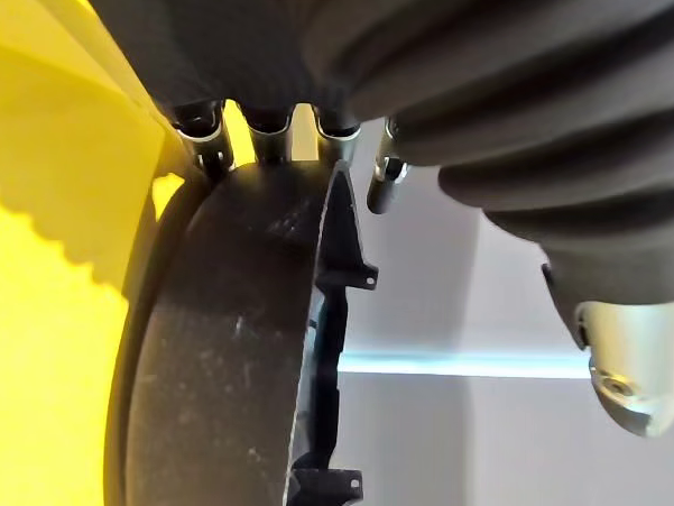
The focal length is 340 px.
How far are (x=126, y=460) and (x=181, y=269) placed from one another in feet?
0.171

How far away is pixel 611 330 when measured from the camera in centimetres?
8.2

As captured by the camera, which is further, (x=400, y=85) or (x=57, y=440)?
(x=57, y=440)

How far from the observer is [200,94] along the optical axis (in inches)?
3.30

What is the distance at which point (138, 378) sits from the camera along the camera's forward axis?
0.290 ft

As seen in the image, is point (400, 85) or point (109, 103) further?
point (109, 103)

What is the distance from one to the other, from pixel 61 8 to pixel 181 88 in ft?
0.153

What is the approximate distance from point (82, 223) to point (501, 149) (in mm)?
110

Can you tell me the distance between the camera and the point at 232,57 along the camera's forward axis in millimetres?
72

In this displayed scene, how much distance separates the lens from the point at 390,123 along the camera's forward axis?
3.10 inches

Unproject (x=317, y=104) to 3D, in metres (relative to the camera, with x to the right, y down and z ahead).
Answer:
(-0.005, -0.036, 0.084)

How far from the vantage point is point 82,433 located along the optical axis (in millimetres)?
89

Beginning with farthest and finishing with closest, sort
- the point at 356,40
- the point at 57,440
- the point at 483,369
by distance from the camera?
the point at 483,369
the point at 57,440
the point at 356,40

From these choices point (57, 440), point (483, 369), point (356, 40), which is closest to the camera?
point (356, 40)

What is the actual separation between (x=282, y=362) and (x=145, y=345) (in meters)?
0.038

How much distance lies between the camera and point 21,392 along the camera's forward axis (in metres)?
0.086

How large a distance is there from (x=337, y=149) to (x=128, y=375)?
0.091 metres

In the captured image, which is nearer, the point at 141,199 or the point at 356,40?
the point at 356,40

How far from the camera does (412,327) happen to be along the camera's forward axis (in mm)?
734

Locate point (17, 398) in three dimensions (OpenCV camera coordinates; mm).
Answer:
(-80, 37, 85)

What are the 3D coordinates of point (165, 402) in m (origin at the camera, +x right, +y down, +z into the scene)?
(-0.042, 0.037, 0.084)

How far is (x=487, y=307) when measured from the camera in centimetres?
71.6
